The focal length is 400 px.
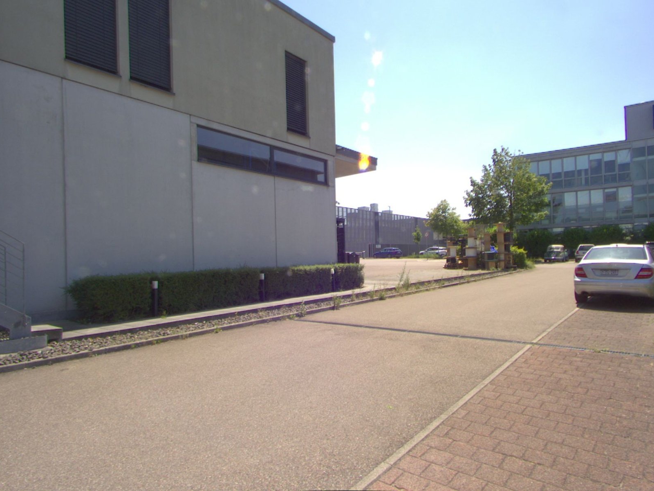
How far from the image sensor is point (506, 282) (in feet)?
58.3

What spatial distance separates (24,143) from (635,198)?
47707mm

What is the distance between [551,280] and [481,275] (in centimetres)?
360

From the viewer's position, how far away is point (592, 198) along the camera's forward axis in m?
40.6

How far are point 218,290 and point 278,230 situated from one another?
3.66 metres

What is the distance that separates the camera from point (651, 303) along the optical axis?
9.28 m

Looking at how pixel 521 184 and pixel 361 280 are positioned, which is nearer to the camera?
pixel 361 280

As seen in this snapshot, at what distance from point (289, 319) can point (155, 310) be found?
9.46 feet

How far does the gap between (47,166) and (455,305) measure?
9.92 metres

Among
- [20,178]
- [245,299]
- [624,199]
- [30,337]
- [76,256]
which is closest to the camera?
[30,337]

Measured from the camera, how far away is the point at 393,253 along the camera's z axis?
54.1 m

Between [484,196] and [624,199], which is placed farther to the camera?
[624,199]

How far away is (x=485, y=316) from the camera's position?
8612 mm

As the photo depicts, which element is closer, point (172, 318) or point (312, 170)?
point (172, 318)

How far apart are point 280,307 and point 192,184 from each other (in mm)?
3917

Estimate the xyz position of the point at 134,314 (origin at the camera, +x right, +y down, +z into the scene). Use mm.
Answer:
(-3979, 1379, 8479)

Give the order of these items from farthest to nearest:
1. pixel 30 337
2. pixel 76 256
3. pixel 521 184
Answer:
1. pixel 521 184
2. pixel 76 256
3. pixel 30 337

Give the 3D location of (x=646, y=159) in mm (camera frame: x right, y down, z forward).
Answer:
(31235, -8047, 37963)

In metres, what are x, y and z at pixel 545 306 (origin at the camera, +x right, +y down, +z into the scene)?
(5.47, 1.47, 9.80)

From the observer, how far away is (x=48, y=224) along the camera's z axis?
8317 millimetres

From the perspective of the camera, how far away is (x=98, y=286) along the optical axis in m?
7.82

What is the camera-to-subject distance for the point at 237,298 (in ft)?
33.6

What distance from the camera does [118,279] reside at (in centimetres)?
810
